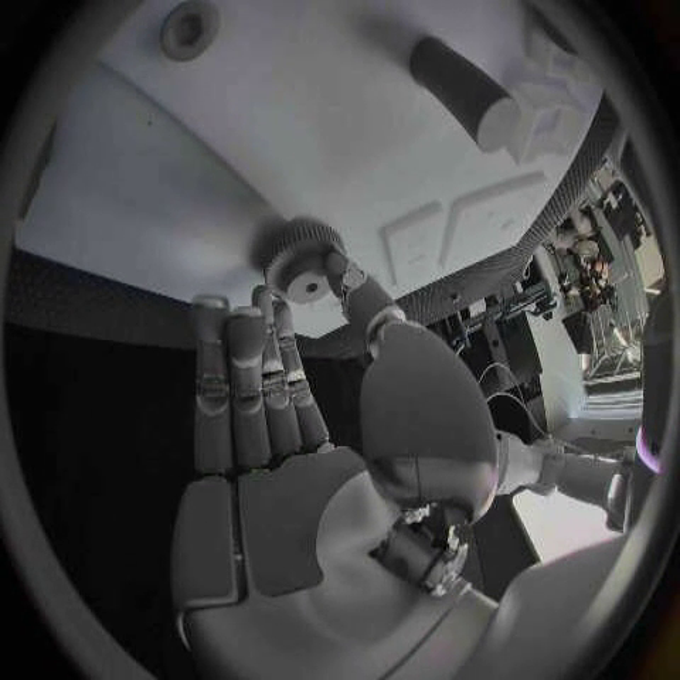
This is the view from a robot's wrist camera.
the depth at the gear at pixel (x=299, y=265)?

I'd say 12.0 centimetres.

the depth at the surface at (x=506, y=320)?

I'd say 84.3 centimetres.

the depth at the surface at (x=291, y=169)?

I'd say 6.9 centimetres.

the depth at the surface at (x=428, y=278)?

I'd say 24.9 centimetres.

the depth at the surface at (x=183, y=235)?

I'd say 8.4 centimetres.

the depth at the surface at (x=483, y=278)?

I'd say 33.3 centimetres.

